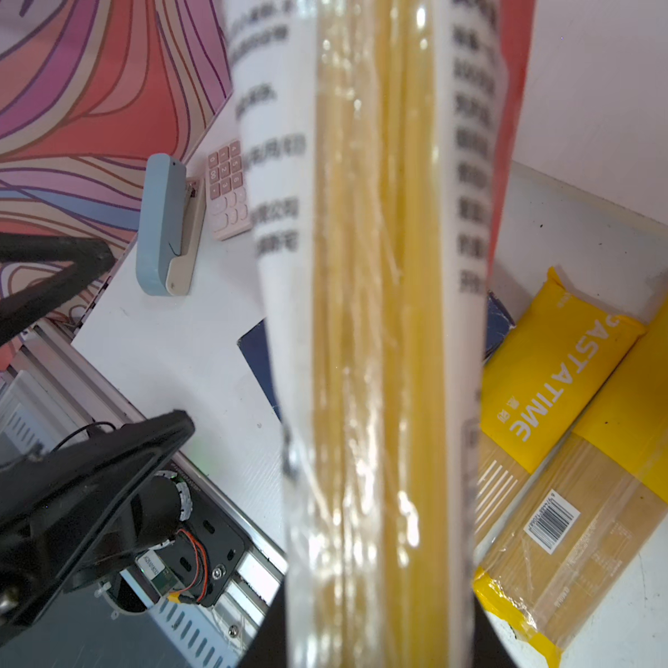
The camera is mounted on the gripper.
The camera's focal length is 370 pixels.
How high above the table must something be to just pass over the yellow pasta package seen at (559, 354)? The top of the yellow pasta package seen at (559, 354) is 0.027 m above the table.
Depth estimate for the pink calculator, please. From the viewpoint of this photo, the pink calculator is 0.448 m away.
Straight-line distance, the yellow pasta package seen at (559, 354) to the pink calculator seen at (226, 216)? The direct distance between the yellow pasta package seen at (559, 354) and the pink calculator seen at (226, 216) works out to 0.384 m.
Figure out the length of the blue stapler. The physical length of the blue stapler comes to roughly 0.147 m.
